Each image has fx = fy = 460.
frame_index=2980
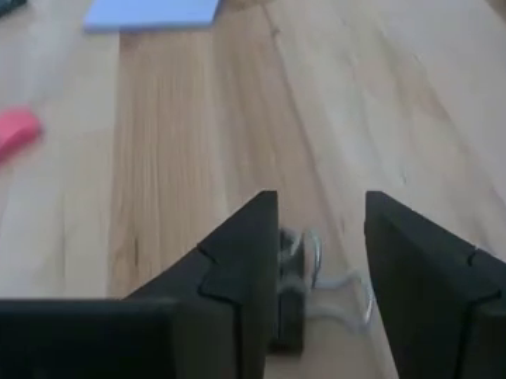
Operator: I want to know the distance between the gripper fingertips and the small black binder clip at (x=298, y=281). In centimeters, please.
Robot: Approx. 3.8 centimeters
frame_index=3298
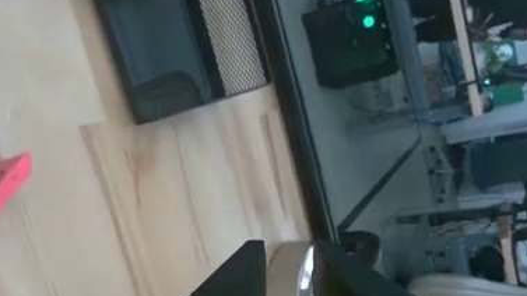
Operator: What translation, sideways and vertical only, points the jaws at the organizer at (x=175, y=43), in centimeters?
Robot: Left: 6.3 centimeters, up: 3.1 centimeters
